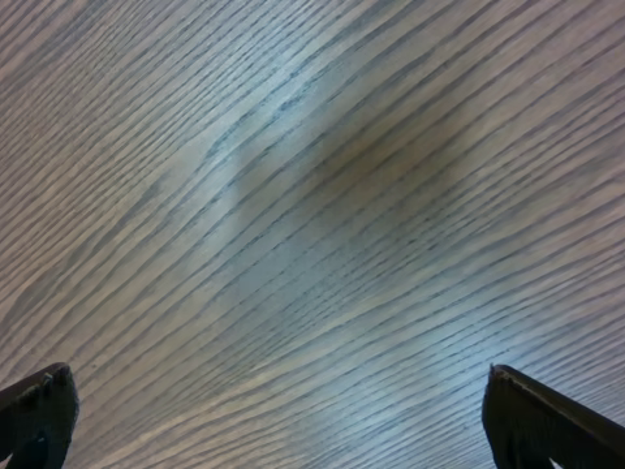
Input: Estimate the distance from the camera to point (470, 192).
Output: 216 mm
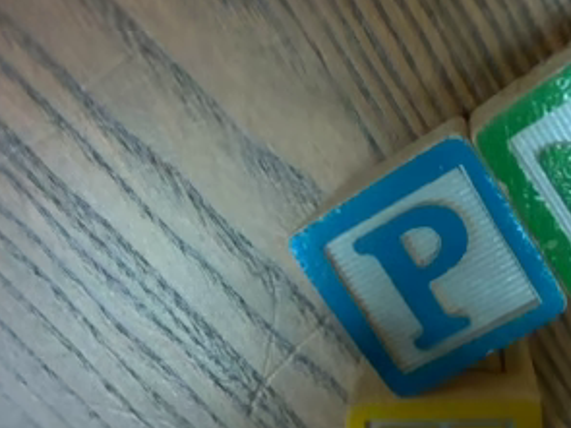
Input: Estimate the distance from the camera to point (107, 345).
Output: 139 mm
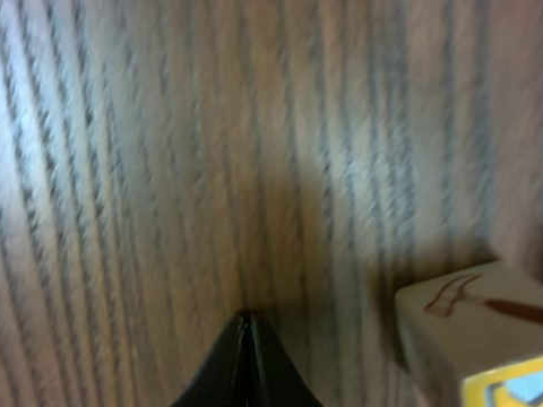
Input: Estimate the distance from the camera to point (475, 252).
Output: 96 mm
